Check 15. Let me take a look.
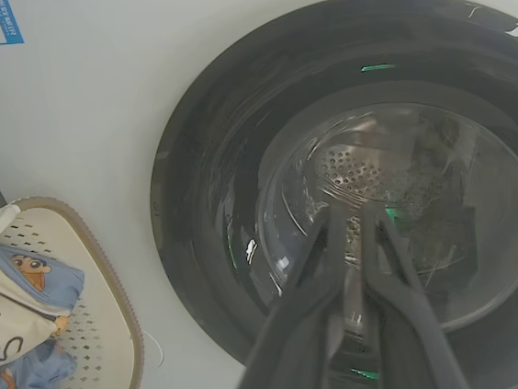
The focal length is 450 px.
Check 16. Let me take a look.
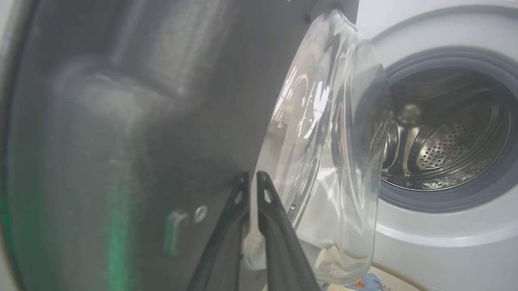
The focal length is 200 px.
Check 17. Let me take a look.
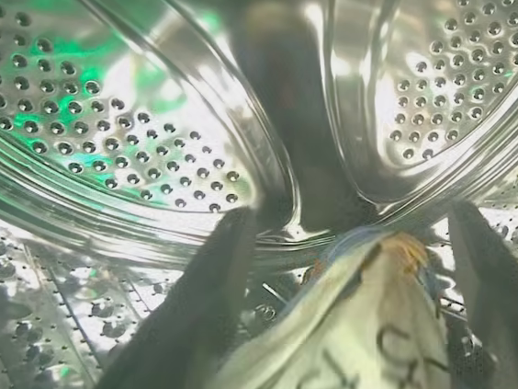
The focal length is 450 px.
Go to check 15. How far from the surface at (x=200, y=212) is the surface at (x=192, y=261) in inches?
~2.3in

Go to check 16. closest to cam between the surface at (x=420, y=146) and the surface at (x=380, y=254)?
Going with the surface at (x=380, y=254).

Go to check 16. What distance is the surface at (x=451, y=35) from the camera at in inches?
Close to 12.8in.

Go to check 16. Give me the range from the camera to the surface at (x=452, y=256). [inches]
The camera is 16.7in from the surface at (x=452, y=256).

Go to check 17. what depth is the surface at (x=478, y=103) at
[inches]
About 11.5in.

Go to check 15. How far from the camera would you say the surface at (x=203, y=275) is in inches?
Depth: 19.3in.

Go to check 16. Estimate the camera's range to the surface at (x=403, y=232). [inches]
Around 18.8in.

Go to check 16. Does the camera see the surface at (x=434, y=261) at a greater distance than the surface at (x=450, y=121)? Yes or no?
no

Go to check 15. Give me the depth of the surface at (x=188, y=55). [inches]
16.3in or so.

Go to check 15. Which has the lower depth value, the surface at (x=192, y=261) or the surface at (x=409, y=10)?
The surface at (x=409, y=10) is the nearer one.

